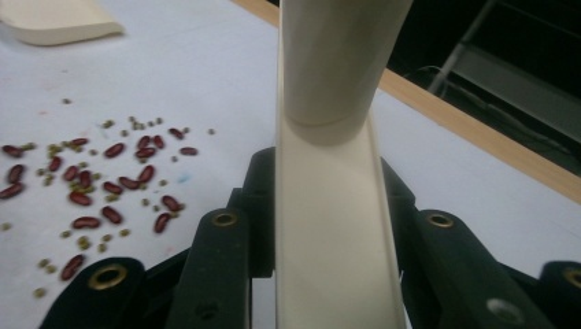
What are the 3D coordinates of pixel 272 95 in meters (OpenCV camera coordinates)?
(-0.020, -0.077, 0.332)

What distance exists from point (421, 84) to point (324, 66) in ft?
5.760

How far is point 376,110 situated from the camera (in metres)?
0.351

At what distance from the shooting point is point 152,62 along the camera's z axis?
329mm

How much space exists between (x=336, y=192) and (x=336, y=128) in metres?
0.022

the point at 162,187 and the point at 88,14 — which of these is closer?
the point at 162,187

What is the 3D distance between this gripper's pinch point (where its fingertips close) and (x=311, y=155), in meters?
0.026

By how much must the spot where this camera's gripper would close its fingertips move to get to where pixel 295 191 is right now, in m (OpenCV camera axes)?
(-0.007, 0.001, -0.031)

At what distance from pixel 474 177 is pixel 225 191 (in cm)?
25.4

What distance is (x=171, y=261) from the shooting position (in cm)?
7.0

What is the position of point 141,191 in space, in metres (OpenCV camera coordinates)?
(-0.110, 0.020, 0.221)

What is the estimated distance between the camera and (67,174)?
21.6cm

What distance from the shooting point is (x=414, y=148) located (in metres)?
0.319

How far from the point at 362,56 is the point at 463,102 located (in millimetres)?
1786

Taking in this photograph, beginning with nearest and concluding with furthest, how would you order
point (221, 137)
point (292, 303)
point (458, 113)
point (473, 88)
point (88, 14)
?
1. point (292, 303)
2. point (221, 137)
3. point (88, 14)
4. point (458, 113)
5. point (473, 88)

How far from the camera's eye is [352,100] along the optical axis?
8.6 cm

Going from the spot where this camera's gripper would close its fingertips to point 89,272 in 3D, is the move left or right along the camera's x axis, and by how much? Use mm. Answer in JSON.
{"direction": "left", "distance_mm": 49}

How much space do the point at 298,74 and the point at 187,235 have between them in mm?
162

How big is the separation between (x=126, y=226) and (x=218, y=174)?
76mm

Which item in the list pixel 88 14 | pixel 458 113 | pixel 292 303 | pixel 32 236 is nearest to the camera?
pixel 292 303

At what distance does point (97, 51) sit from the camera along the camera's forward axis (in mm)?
323

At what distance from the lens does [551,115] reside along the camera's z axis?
4.515 ft

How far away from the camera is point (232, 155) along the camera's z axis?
26.3 cm

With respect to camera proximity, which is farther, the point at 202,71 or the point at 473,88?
the point at 473,88

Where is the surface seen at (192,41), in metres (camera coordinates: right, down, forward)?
(-0.122, -0.153, 0.372)

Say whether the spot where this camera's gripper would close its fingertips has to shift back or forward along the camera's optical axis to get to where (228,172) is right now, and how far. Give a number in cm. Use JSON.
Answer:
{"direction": "forward", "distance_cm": 13.7}

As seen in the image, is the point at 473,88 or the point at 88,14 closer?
the point at 88,14
